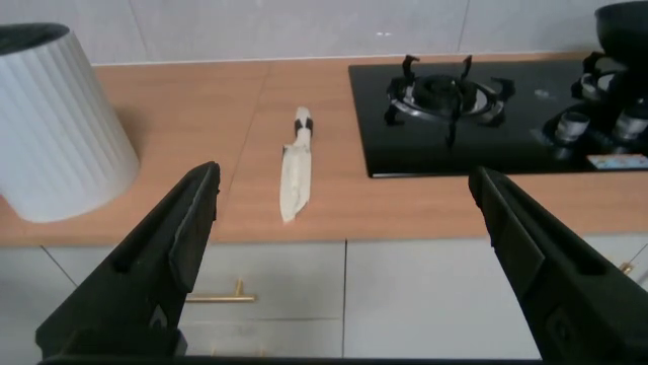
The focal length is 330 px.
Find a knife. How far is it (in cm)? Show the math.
Pixel: (296, 172)
Opposite edges: (282, 164), (311, 165)
Apparent size = √((311 − 282)² + (165 − 164)²) = 29 px
Real size ≈ 4.4 cm
Depth = focal length × real size ÷ apparent size = 330 × 4.4 ÷ 29 = 50.1 cm
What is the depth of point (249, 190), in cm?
46.6
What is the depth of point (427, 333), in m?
0.655
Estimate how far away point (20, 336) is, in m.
0.591
